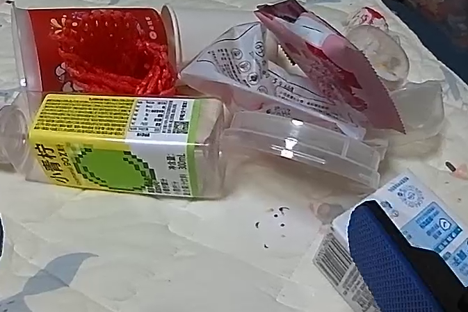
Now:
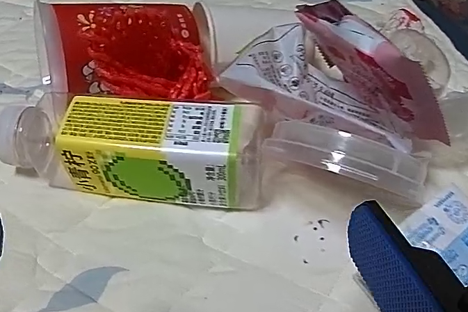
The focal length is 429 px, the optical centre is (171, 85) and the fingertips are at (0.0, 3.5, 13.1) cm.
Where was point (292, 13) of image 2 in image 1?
[253, 13]
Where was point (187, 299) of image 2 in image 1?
[153, 282]
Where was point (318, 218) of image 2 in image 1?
[279, 206]
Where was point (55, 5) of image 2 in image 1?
[31, 11]
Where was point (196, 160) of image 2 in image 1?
[158, 150]
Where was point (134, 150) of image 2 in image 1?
[100, 142]
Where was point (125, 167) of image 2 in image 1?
[93, 158]
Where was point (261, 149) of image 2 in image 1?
[219, 139]
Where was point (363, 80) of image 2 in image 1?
[319, 74]
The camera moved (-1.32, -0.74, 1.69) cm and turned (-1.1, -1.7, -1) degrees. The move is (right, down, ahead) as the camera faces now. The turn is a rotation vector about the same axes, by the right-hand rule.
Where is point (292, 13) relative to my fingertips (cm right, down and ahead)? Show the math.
Same point in image 1: (253, 13)
Lens distortion: small
Without the rotation = (253, 13) rotated by (1.1, 1.7, 1) degrees = (268, 6)
Parallax in x = 268 - 292 = -24 px
Pixels from centre = 268 - 171 = 97 px
Depth = (focal length · move right - pixels from centre · move ahead) / parallax = (429 · (-1.32) - 97 · 1.69) / (-24) = (-566.28 - 163.93) / (-24) = -730.21 / (-24) = 30.4 cm
Right of the camera ≈ 8.9 cm
Down from the camera ≈ -5.3 cm
Offset = (right, down, depth) - fingertips = (8.9, -5.3, 30.4) - (0.0, 3.5, 13.1) = (8.9, -8.8, 17.3) cm
Between the fingers? no
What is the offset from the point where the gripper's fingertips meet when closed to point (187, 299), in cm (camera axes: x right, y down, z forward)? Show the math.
Same point in image 1: (153, 282)
Lens distortion: too large to triangulate
Estimated depth ≈ 20.0 cm
Right of the camera ≈ 0.8 cm
Down from the camera ≈ 10.9 cm
Offset = (right, down, depth) - fingertips = (0.8, 10.9, 20.0) - (0.0, 3.5, 13.1) = (0.8, 7.4, 6.9) cm
Between the fingers? no
